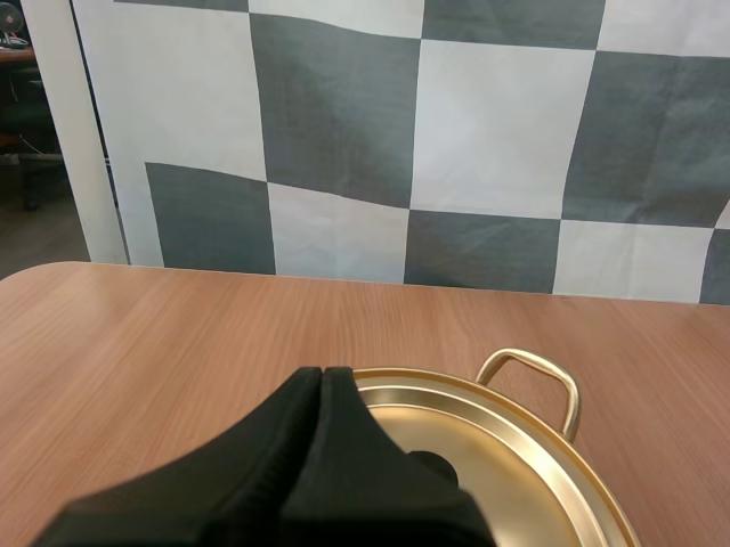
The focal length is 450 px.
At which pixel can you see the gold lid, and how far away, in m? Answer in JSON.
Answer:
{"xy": [513, 457], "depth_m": 0.213}

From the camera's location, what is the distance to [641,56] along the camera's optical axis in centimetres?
39.5

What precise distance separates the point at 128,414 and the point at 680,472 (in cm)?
36.0

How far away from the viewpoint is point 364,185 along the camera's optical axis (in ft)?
1.46

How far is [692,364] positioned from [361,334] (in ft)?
0.93

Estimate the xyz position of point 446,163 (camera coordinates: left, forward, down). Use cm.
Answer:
(-7.1, 43.2, -10.6)

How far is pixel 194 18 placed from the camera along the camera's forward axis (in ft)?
1.35

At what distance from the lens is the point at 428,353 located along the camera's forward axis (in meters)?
0.37

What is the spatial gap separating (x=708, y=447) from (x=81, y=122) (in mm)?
633

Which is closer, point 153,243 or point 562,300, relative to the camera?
point 562,300

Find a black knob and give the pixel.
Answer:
[432, 462]

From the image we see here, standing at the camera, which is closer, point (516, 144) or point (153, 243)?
point (516, 144)

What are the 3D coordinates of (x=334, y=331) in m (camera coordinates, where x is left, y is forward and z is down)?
(0.034, 0.388, 0.051)

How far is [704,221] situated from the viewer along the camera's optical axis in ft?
1.45

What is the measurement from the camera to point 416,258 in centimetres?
46.3

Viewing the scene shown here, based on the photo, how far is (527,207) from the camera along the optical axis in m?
0.45

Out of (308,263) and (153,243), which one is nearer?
(308,263)

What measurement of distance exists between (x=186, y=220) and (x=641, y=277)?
50.3cm

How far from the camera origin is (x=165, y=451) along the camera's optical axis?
271mm
